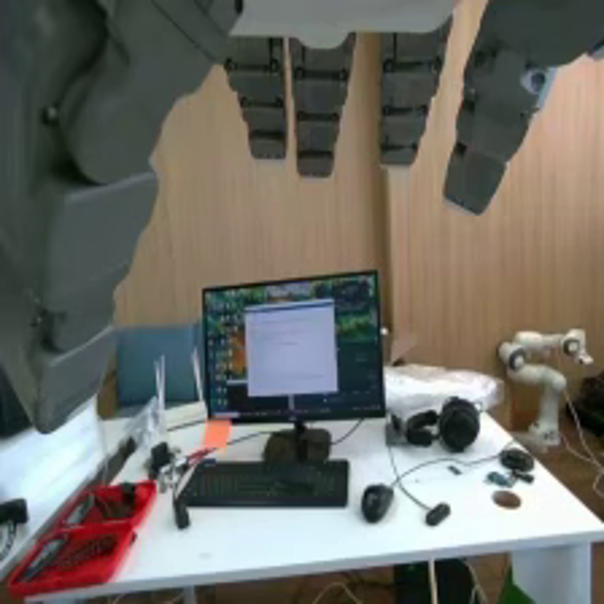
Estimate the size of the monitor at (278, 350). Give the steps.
Real span ≈ 52.6 cm
Edges: (206, 354), (378, 345)
Apparent span = √((378 − 206)² + (354 − 345)²) = 172 px
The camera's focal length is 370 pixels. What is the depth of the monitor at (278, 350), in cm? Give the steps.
Depth = focal length × real span ÷ apparent span = 370 × 52.6 ÷ 172 = 113.2 cm
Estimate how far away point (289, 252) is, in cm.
286.4
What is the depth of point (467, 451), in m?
1.04
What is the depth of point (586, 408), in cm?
276.5
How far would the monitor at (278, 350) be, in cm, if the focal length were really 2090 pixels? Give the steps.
Depth = focal length × real span ÷ apparent span = 2090 × 52.6 ÷ 172 = 639.2 cm
